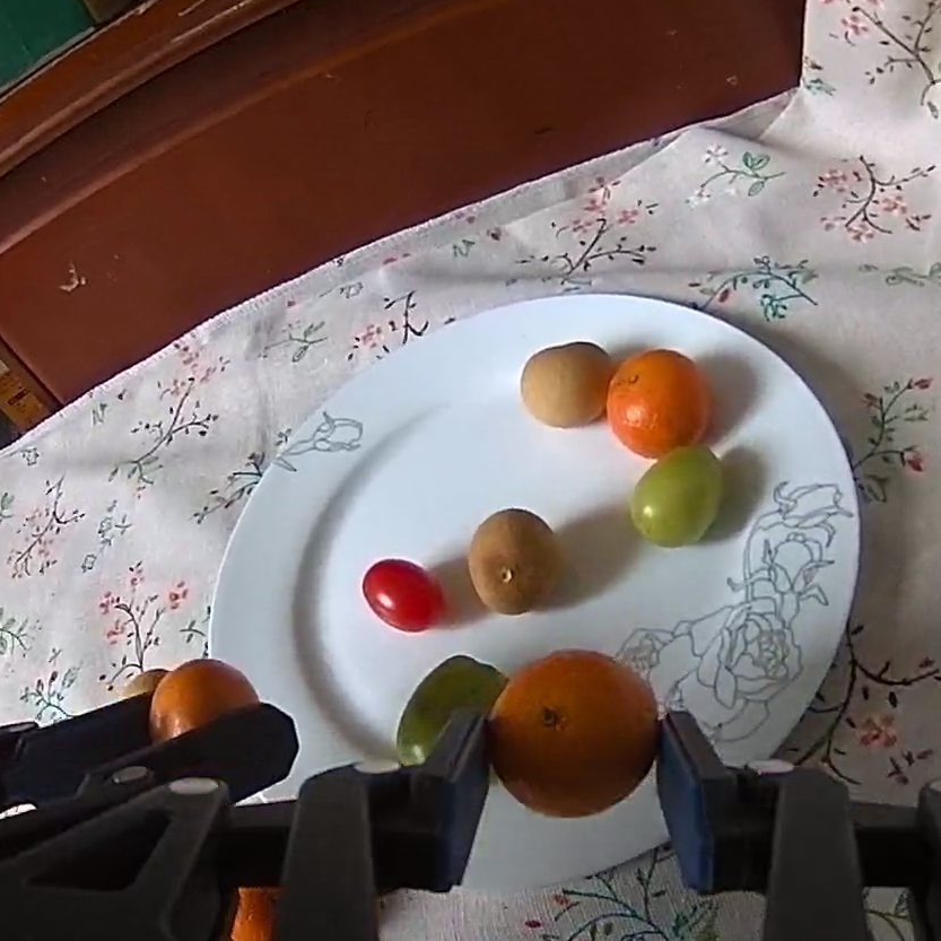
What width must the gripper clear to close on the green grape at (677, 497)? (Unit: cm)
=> 2.6 cm wide.
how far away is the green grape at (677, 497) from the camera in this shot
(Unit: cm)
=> Around 22.8 cm.
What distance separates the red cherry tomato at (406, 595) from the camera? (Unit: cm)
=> Estimated at 24.1 cm.
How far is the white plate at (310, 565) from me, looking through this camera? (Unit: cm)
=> Around 27.4 cm.
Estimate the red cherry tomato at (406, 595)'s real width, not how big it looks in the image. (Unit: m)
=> Looks like 0.026 m.
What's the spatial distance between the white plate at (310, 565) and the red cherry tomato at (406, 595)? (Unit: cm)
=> Roughly 5.2 cm in a straight line.
